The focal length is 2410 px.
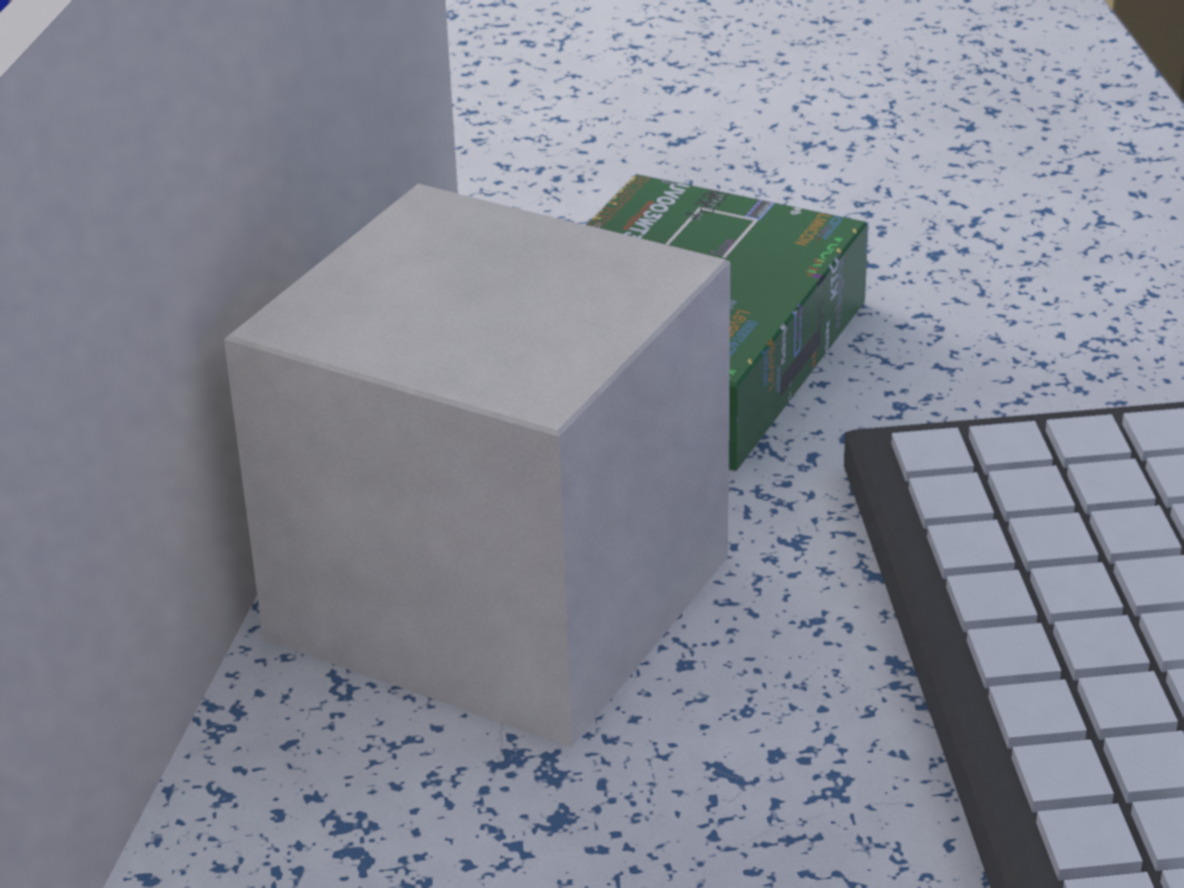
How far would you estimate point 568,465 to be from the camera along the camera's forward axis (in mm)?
476

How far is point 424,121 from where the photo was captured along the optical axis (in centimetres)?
66.5

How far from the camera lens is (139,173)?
467 millimetres

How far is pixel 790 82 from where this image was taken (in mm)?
778

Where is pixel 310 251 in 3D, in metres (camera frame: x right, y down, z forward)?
(-0.067, -0.046, 0.576)

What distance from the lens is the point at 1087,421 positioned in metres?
0.582

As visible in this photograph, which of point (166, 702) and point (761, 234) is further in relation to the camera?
point (761, 234)

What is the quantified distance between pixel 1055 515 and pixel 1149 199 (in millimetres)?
188

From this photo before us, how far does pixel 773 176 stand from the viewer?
725 mm

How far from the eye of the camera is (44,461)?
1.430 feet

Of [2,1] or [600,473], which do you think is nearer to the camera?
[600,473]

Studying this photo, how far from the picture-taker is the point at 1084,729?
1.609 ft

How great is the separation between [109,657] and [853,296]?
255 millimetres

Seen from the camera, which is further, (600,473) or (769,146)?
(769,146)

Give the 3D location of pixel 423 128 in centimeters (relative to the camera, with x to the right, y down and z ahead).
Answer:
(-4.6, -8.7, 66.5)

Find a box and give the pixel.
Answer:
(486, 455)

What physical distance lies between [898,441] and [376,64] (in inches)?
6.48

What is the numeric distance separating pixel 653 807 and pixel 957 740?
0.210ft
